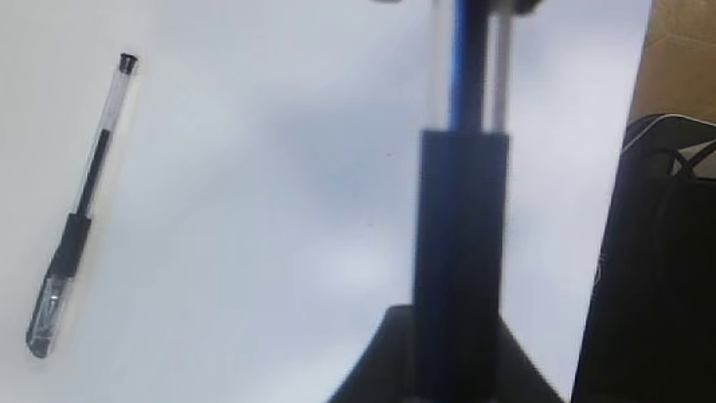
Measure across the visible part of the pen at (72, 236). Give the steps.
Physical size: about 14.9 cm
Edges: (33, 354), (134, 56)
Apparent size = sqrt((134 - 33)^2 + (354 - 56)^2) = 315 px
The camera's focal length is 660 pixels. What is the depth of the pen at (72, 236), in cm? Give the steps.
Depth = focal length * physical size / apparent size = 660 * 14.9 / 315 = 31.2 cm
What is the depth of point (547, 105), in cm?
33.0
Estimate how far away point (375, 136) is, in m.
0.328
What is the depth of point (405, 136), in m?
0.328
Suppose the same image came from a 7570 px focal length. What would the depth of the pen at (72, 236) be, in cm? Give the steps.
Depth = focal length * physical size / apparent size = 7570 * 14.9 / 315 = 358.1 cm
